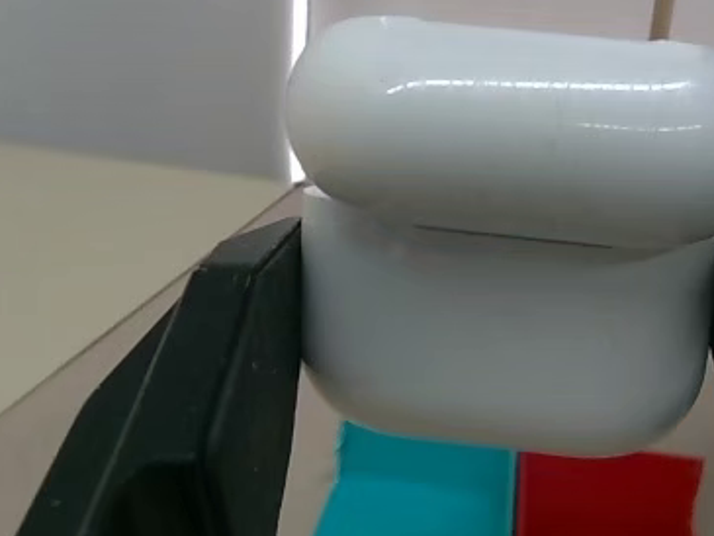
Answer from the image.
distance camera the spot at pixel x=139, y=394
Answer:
about 6.8 centimeters
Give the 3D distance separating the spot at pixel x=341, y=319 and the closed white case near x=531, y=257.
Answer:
about 2.4 centimeters
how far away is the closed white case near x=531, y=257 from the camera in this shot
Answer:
about 8.6 centimeters
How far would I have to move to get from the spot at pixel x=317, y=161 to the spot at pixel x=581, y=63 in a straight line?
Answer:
about 2.8 centimeters
